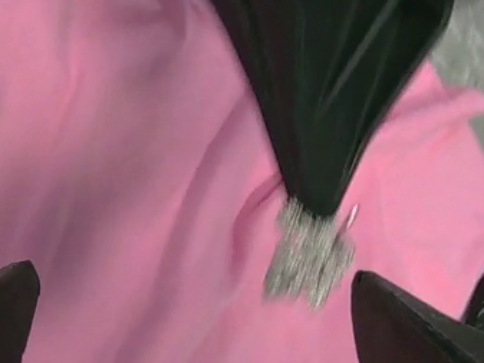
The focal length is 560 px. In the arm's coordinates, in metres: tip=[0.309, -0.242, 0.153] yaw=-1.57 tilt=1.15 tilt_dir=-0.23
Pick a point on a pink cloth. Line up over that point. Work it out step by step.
Pink cloth: at (0, 79)
Going straight down, the gripper lands at: (73, 301)
Gap right in the picture: about -0.043 m
Gap up in the picture: about 0.103 m
Picture right, in the arm's axes = (cos(yaw), sin(yaw)) = (cos(-1.57), sin(-1.57)) = (0.001, -1.000)
Picture up, in the arm's axes = (-sin(yaw), cos(yaw)) = (1.000, 0.001)
Move = gap right * picture right + gap up * picture up = -0.043 * (0.001, -1.000) + 0.103 * (1.000, 0.001) = (0.103, 0.043) m
Target = tip + move = (0.309, -0.242) + (0.103, 0.043) = (0.412, -0.199) m
Length of the move = sqrt(0.103^2 + 0.043^2) = 0.112 m
Lined up already (within 0.02 m)? 0.112 >= 0.02, so no
